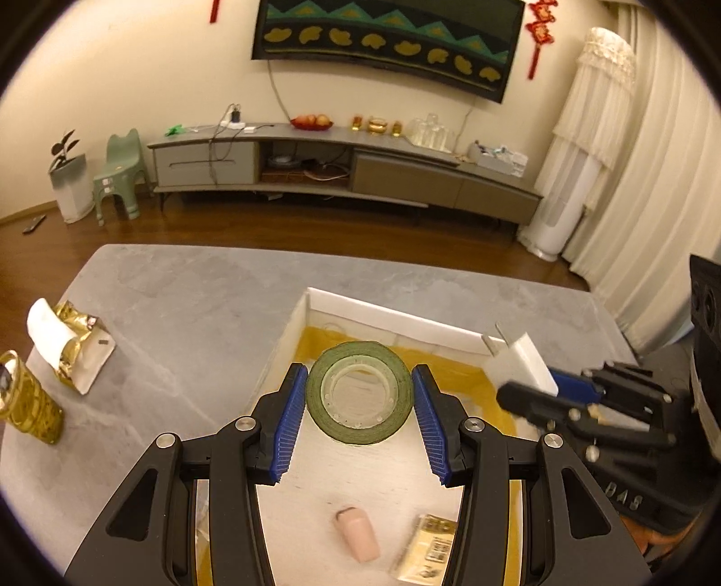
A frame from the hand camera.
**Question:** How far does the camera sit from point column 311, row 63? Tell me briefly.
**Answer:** In camera coordinates, point column 311, row 63 has a depth of 42.7 inches.

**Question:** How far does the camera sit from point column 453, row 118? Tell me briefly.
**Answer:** In camera coordinates, point column 453, row 118 has a depth of 53.2 inches.

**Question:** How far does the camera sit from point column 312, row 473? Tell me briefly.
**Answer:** In camera coordinates, point column 312, row 473 has a depth of 9.1 inches.

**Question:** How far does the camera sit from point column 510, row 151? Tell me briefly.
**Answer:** In camera coordinates, point column 510, row 151 has a depth of 57.4 inches.

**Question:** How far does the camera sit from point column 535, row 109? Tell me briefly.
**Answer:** In camera coordinates, point column 535, row 109 has a depth of 48.5 inches.

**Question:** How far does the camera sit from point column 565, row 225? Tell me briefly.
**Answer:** In camera coordinates, point column 565, row 225 has a depth of 54.9 inches.

